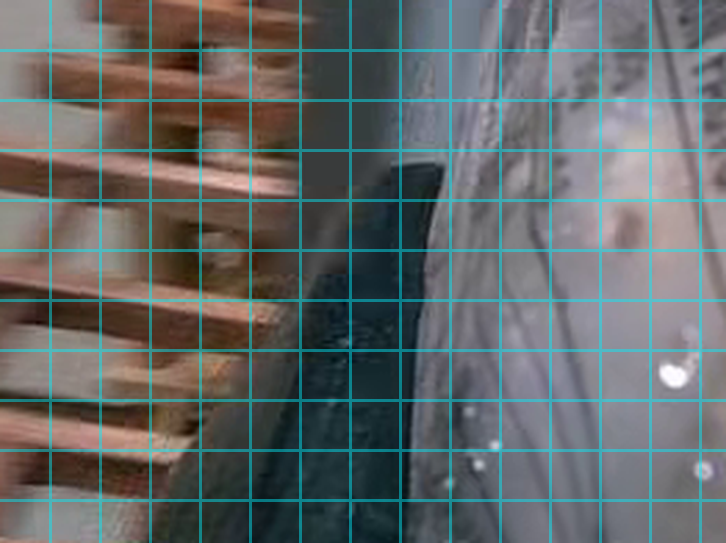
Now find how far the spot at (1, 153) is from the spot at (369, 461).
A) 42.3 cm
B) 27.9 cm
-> B)
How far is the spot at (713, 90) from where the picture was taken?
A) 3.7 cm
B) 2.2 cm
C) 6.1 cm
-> C)
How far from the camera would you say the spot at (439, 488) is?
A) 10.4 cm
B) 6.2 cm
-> B)
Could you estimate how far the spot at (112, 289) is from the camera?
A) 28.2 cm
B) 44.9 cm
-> A)
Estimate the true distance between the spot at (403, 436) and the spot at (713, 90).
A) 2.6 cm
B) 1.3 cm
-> A)
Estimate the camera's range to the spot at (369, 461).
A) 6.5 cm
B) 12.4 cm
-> A)
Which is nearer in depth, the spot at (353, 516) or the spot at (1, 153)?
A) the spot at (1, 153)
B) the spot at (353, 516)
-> B)
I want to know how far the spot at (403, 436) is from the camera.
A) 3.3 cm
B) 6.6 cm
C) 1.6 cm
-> B)
